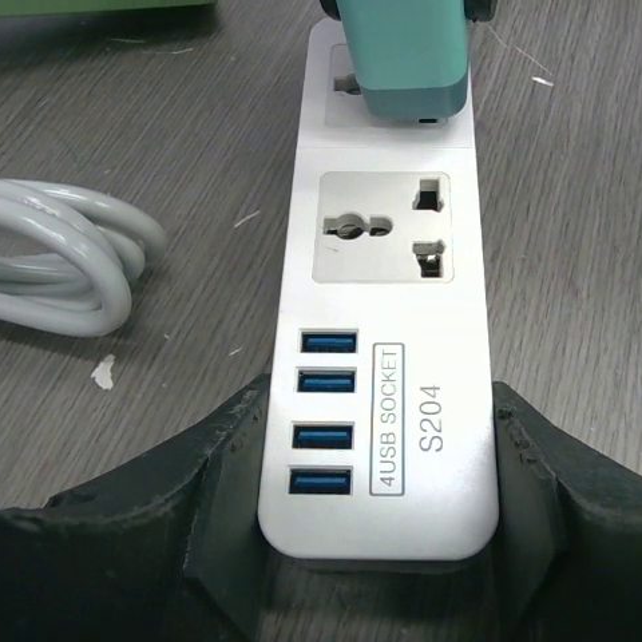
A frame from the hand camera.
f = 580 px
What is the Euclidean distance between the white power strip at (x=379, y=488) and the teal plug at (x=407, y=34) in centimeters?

I'd say 10.0 cm.

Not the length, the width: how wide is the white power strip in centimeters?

It's about 4.7 cm across.

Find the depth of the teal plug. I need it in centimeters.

That's 13.0 cm.

